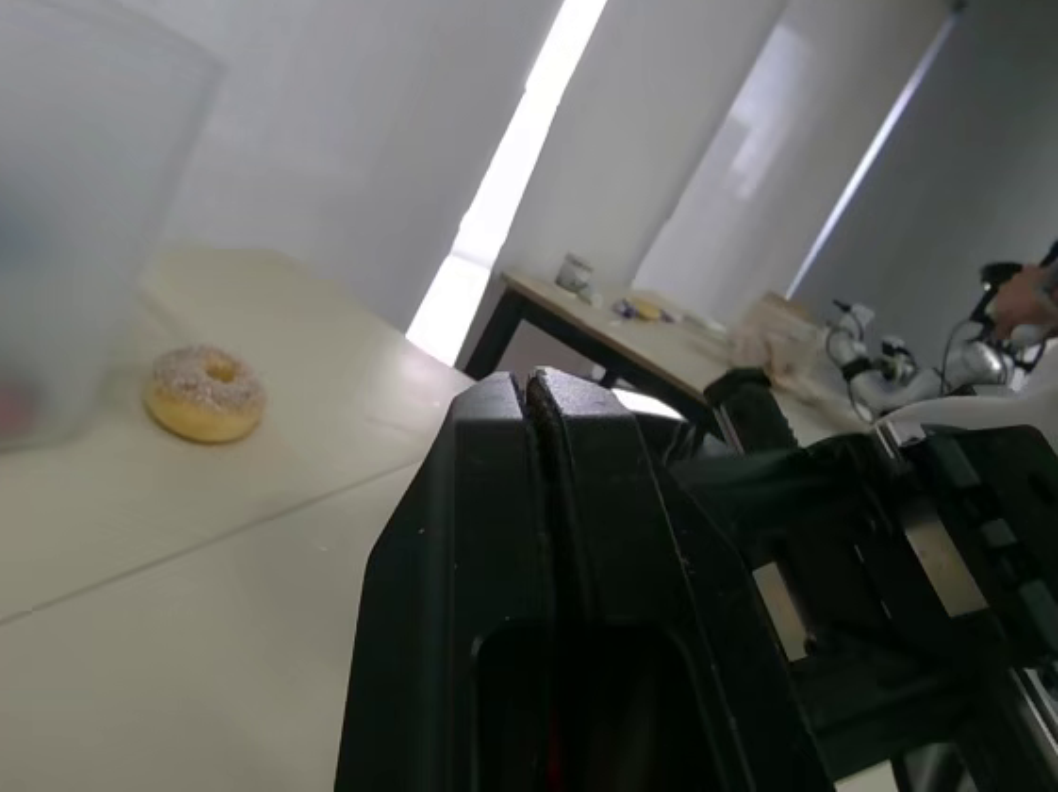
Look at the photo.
Q1. What distance separates the small donut seen at [204, 395] from the camera? (Unit: centimetres) Round it. Tell me briefly.
A1. 46 cm or so.

Q2. Confirm or deny: the small donut seen at [204, 395] is wider than 16 cm. Answer yes or no.
A2. No.

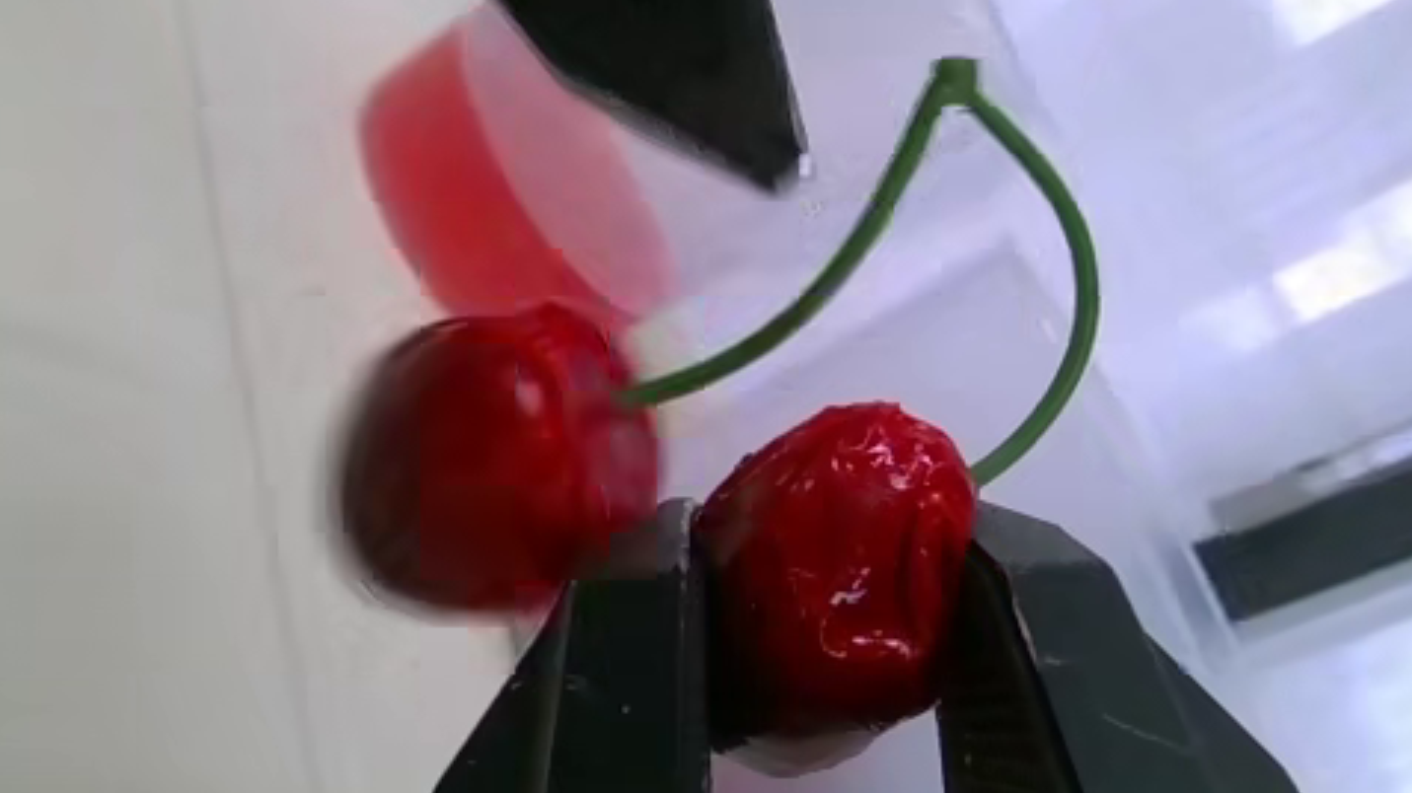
Q3. What distance separates the red cherry seen at [498, 460] from the camera? (Unit: centimetres) Round it. Tell me briefly.
A3. 9 cm or so.

